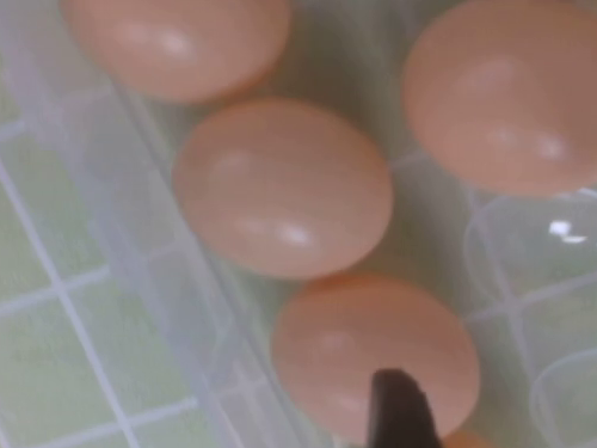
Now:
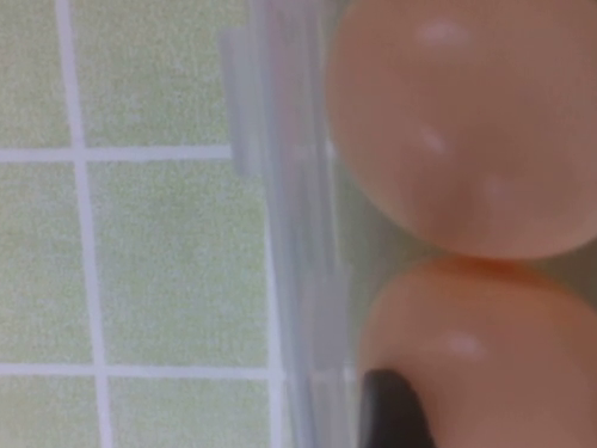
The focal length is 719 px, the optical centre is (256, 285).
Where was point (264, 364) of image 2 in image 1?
[233, 386]
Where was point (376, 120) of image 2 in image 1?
[214, 216]
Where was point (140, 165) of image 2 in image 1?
[101, 281]
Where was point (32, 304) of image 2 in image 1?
[65, 397]
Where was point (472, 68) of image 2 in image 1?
[252, 171]
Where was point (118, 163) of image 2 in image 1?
[87, 284]
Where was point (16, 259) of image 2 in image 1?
[44, 371]
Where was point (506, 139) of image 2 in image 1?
[288, 204]
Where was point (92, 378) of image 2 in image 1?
[122, 435]
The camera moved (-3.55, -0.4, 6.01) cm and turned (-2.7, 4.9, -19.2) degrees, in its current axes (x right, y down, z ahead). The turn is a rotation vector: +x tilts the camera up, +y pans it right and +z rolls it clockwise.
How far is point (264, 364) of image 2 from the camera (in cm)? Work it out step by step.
Match in image 1: (233, 386)
Lens distortion: small
Corrected for the turn = (233, 386) rotated by (2.7, -4.9, 19.2) degrees = (146, 330)
Parallax in x = 146 − 264 = -118 px
Pixels from centre = 146 − 256 = -110 px
Depth = (focal length × move right − pixels from centre × move ahead) / parallax = (719 × (-3.55) − (-110) × 6.01) / (-118) = (-2552.45 − (-661.1)) / (-118) = -1891.35 / (-118) = 16.0 cm
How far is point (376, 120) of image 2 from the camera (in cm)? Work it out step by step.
Match in image 1: (214, 216)
Lens distortion: small
Corrected for the turn = (214, 216) rotated by (2.7, -4.9, 19.2) degrees = (184, 161)
Parallax in x = 184 − 376 = -192 px
Pixels from centre = 184 − 256 = -72 px
Depth = (focal length × move right − pixels from centre × move ahead) / parallax = (719 × (-3.55) − (-72) × 6.01) / (-192) = (-2552.45 − (-432.72)) / (-192) = -2119.73 / (-192) = 11.0 cm
